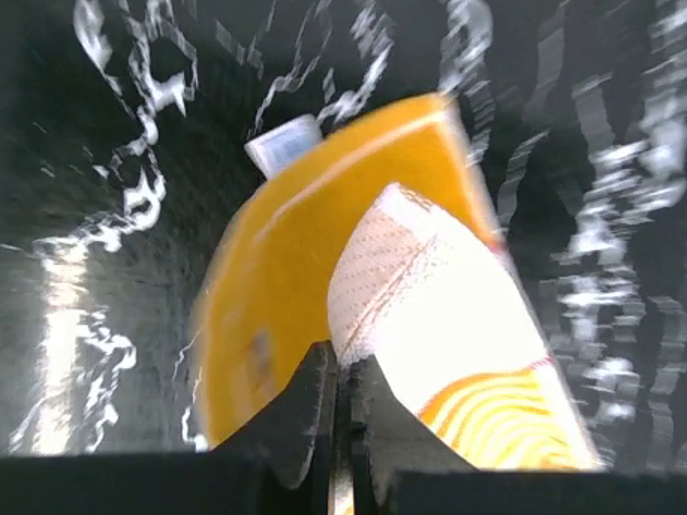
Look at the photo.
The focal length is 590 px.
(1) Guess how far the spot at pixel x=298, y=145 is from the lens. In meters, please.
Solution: Around 0.285 meters.
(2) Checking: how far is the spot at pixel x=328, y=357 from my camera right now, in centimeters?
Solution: Around 12.8 centimeters.
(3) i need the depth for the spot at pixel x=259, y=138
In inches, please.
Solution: Around 11.0 inches.
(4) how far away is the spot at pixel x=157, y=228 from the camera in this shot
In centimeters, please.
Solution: Around 27.5 centimeters.
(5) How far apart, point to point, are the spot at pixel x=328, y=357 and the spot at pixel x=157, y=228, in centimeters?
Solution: Around 17.2 centimeters.
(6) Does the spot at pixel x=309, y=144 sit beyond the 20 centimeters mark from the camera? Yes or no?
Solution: Yes.
